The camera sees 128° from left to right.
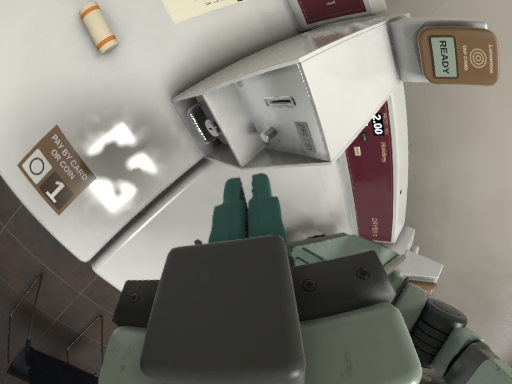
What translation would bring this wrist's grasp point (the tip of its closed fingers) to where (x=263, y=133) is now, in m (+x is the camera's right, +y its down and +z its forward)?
(0.012, -0.060, 0.069)

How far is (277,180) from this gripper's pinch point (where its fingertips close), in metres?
0.290

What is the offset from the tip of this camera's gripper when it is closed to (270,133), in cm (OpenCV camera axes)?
(1.9, -6.0, 7.0)

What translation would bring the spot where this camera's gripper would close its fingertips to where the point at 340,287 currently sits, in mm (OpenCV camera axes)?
(30, 28, -97)

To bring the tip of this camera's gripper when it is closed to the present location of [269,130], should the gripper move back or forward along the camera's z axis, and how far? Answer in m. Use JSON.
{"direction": "forward", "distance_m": 0.070}

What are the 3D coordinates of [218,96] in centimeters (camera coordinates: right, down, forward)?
(-3.8, -9.7, 21.7)

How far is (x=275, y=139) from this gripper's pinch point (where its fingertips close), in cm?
10.7

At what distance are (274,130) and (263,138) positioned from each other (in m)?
0.014

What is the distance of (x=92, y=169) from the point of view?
236 millimetres

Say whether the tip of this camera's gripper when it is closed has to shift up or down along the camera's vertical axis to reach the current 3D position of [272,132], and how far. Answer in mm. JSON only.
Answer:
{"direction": "up", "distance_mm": 62}

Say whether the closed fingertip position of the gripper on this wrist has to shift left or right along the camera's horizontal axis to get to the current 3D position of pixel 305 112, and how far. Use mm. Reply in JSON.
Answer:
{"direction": "right", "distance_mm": 46}

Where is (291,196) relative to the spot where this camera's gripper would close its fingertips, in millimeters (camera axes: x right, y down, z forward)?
(80, 9, 325)

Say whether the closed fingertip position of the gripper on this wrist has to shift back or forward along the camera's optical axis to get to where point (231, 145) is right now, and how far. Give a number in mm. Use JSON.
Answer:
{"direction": "forward", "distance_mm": 85}

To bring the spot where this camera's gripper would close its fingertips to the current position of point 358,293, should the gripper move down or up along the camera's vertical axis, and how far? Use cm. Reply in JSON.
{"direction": "down", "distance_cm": 2.9}

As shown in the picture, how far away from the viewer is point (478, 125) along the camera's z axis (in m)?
0.437

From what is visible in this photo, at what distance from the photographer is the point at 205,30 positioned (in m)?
0.272

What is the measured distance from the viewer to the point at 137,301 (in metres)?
0.067

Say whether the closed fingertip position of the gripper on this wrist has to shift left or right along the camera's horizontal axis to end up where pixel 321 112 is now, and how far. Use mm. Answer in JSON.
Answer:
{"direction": "right", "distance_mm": 58}
